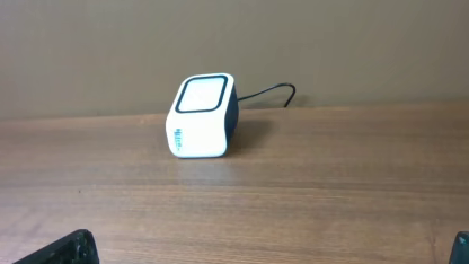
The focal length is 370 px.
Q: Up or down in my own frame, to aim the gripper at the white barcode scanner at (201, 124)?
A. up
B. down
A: B.
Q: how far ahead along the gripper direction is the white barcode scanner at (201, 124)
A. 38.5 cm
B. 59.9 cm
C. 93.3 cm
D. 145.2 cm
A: A.
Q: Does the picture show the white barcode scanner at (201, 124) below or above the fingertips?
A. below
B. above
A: B.
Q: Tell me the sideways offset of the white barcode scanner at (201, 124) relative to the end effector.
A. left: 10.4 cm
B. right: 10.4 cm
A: A.
